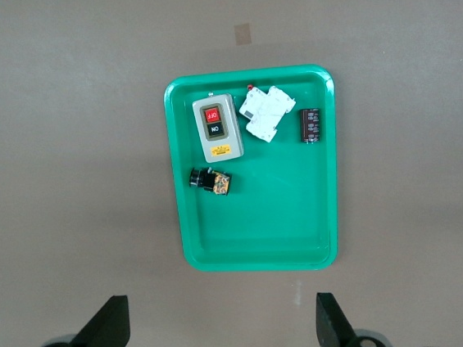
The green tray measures 0.26 m across.
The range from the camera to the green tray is 0.55 m.
